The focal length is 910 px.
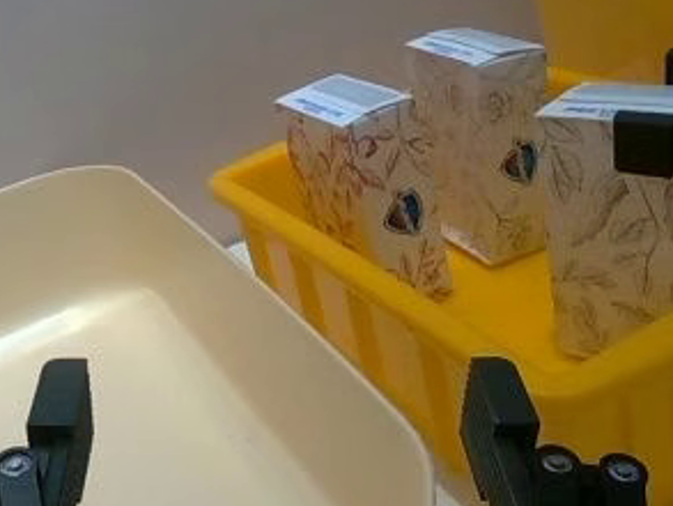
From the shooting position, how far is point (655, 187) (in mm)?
305

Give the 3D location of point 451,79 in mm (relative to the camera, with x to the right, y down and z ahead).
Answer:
(50, -78, 408)

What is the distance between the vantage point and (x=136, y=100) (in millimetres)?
477

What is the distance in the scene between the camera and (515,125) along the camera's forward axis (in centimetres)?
40.5

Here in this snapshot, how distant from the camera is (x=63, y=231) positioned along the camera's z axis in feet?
1.525

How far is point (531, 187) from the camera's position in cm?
42.0

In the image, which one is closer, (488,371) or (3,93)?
(488,371)

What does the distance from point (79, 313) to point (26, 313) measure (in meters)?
0.028

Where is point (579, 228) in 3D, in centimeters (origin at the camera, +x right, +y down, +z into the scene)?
(8.6, -0.9, 33.1)

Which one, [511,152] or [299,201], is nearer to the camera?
[511,152]

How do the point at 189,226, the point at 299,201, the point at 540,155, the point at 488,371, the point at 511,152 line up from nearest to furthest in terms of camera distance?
the point at 488,371
the point at 540,155
the point at 189,226
the point at 511,152
the point at 299,201

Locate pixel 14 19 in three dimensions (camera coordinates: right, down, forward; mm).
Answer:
(-160, -116, 433)

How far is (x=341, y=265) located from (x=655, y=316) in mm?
110

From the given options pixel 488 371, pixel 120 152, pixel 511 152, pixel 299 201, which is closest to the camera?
pixel 488 371

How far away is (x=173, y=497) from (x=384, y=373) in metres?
0.093

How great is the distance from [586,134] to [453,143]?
4.53 inches

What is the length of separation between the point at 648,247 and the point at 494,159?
0.344ft

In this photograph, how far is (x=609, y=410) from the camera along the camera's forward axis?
256 mm

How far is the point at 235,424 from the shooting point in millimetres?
369

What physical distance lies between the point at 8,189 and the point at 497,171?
243 millimetres

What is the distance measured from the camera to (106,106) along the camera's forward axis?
0.471 m

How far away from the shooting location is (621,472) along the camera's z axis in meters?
0.160

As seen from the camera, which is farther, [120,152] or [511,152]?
[120,152]
